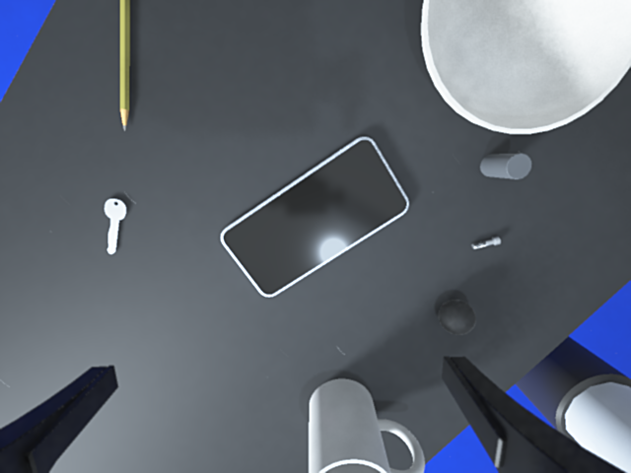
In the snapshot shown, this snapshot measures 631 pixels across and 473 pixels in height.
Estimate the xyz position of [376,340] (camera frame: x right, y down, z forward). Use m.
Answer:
(0.061, 0.105, 0.316)

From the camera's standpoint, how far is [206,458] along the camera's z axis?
350mm

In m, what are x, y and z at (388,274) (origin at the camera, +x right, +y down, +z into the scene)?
(0.070, 0.036, 0.300)

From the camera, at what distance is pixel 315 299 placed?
30.5 centimetres

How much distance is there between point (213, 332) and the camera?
31.2cm

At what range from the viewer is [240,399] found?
1.087ft

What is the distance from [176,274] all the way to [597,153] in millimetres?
396

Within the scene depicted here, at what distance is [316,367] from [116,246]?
8.90 inches

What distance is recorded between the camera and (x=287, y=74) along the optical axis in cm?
25.7

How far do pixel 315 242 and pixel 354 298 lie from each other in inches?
2.76

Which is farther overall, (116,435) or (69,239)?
(116,435)

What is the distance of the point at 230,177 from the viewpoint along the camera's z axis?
27.6 centimetres

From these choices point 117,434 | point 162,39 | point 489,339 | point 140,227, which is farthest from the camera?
point 117,434

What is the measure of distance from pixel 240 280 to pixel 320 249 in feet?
0.276

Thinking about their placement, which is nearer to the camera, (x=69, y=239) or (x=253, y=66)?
(x=253, y=66)

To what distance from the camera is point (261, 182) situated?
0.277 metres

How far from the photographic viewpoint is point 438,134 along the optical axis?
269mm
